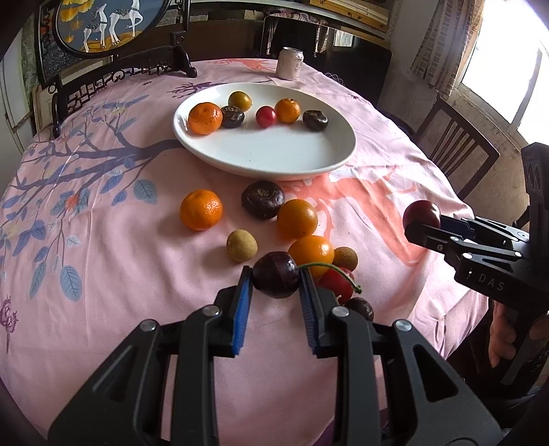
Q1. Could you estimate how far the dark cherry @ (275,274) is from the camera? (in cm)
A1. 11.0

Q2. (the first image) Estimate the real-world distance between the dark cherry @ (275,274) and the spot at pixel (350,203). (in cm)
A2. 16.0

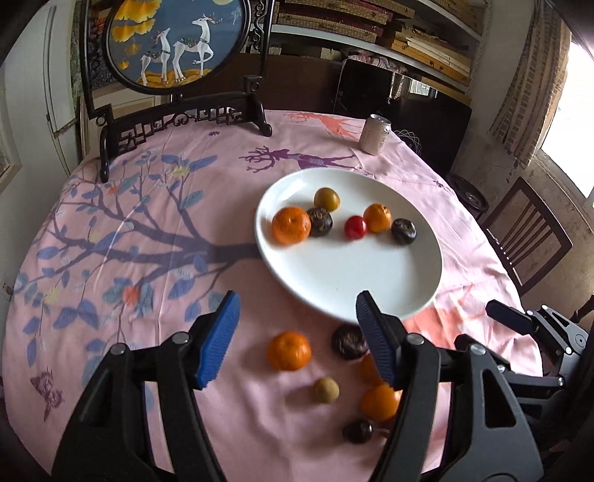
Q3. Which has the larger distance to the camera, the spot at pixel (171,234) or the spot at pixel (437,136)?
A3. spot at pixel (437,136)

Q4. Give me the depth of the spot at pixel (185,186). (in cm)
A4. 32.8

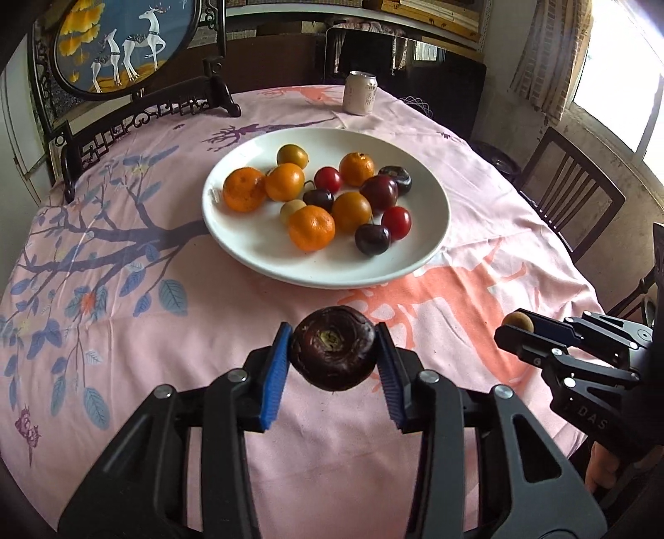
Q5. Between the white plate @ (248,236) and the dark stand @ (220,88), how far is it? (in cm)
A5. 40.5

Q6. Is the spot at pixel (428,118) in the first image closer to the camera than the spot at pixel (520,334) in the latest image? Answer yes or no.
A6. No

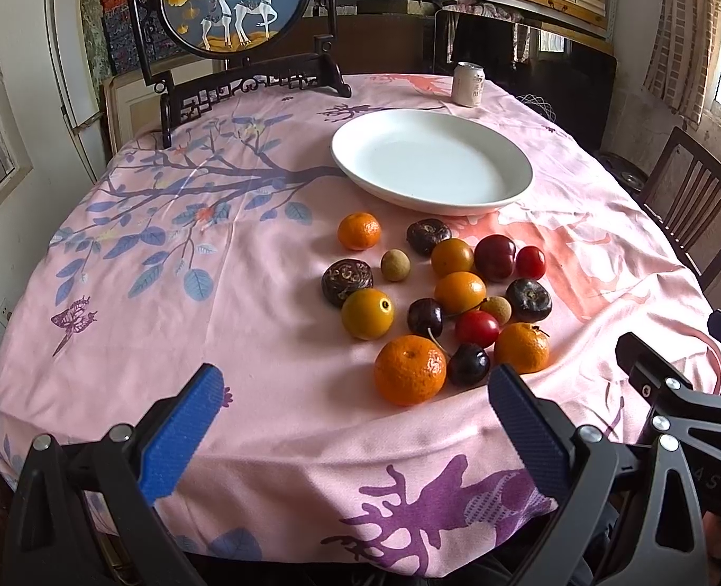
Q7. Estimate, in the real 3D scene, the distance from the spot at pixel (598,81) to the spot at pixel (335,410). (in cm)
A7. 175.2

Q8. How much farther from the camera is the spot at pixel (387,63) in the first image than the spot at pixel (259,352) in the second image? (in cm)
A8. 87.0

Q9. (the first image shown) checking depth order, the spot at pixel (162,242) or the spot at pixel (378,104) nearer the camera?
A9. spot at pixel (162,242)

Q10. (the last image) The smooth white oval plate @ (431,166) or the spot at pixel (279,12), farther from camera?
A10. spot at pixel (279,12)

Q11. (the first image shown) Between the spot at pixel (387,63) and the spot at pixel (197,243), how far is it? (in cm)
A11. 170.7

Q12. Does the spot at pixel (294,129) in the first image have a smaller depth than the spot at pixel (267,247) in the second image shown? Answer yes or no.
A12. No

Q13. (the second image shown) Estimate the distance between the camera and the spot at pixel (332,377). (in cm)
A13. 18.6

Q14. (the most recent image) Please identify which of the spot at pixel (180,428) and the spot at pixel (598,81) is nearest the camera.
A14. spot at pixel (180,428)

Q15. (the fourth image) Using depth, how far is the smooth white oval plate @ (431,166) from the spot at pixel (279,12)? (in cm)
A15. 46.1

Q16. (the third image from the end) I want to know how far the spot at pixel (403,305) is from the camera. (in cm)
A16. 23.3

